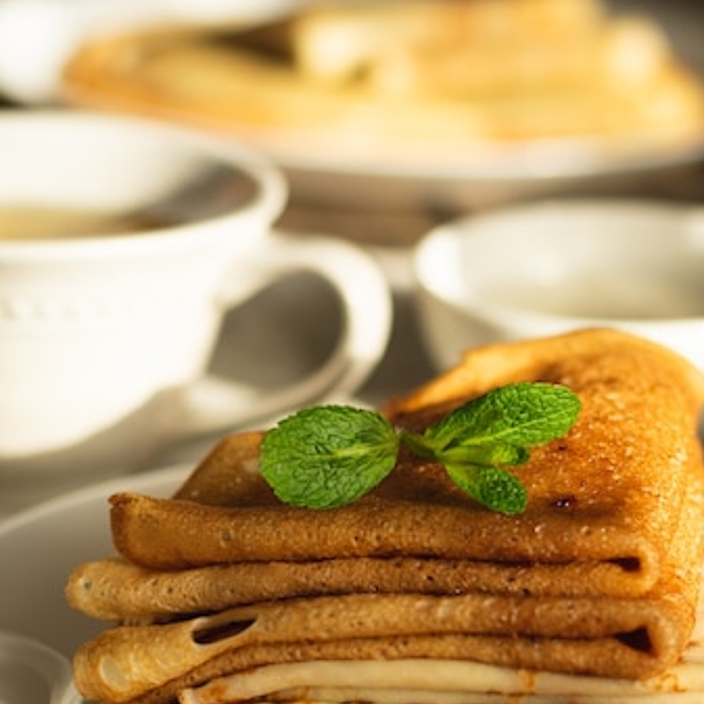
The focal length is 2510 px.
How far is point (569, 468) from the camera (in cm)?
41.9
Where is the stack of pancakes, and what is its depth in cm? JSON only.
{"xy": [418, 606], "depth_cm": 39.7}
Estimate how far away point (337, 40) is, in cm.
75.4
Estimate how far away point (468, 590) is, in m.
0.398
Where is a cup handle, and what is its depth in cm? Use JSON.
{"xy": [343, 358], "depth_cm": 53.9}
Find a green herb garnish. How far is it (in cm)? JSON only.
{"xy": [454, 441], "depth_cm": 42.2}
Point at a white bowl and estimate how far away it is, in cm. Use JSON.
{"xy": [629, 289], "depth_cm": 58.7}
